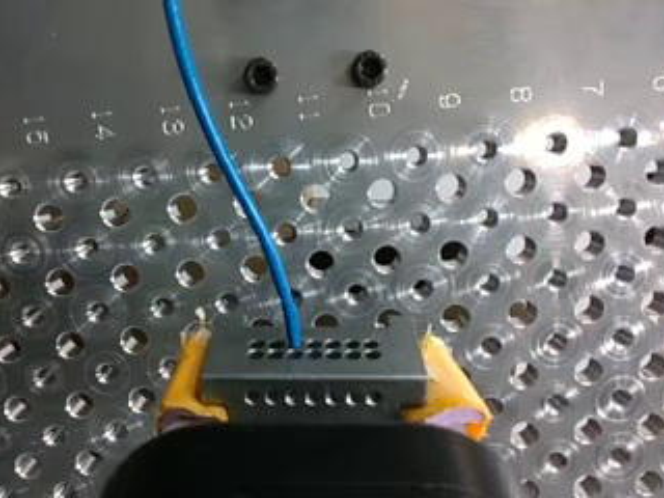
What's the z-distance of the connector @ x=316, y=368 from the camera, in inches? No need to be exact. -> The camera is 4 in from the connector @ x=316, y=368.
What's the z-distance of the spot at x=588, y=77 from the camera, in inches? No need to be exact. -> The camera is 7 in from the spot at x=588, y=77.
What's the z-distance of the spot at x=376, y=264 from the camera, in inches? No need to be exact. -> The camera is 8 in from the spot at x=376, y=264.
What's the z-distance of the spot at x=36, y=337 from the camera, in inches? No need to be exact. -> The camera is 8 in from the spot at x=36, y=337.
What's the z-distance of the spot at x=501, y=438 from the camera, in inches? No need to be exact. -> The camera is 8 in from the spot at x=501, y=438.
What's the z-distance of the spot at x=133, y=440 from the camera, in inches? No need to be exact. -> The camera is 8 in from the spot at x=133, y=440.
